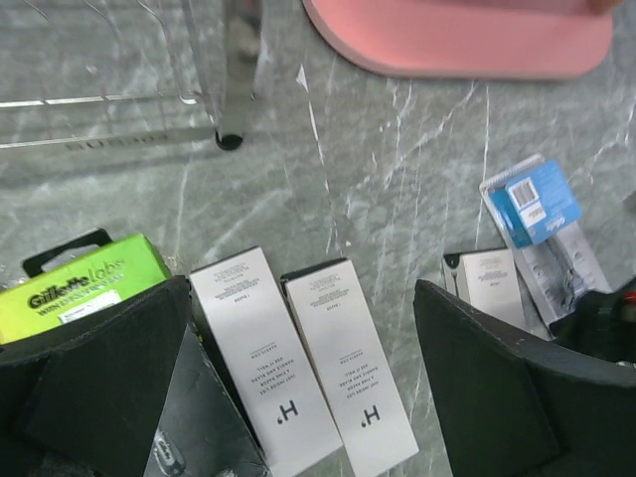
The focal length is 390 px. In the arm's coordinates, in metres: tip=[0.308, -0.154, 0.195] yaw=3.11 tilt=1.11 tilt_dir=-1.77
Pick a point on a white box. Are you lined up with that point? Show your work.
White box: pixel (250, 323)
Going straight down, the gripper lands at: (246, 303)
Offset right in the picture ~ 0.004 m
Offset up in the picture ~ -0.015 m
Picture right, in the arm's axes = (cos(yaw), sin(yaw)) = (cos(3.11), sin(3.11)) = (-1.000, 0.032)
Picture up, in the arm's axes = (-sin(yaw), cos(yaw)) = (-0.032, -1.000)
Move = offset right * picture right + offset up * picture up = 0.004 * (-1.000, 0.032) + (-0.015) * (-0.032, -1.000) = (-0.004, 0.015) m
Target = tip + move = (0.308, -0.154) + (-0.004, 0.015) = (0.304, -0.139) m
Distance to move = sqrt((-0.004)**2 + 0.015**2) = 0.016 m
Lined up (within 0.02 m)? 0.016 < 0.02, so yes
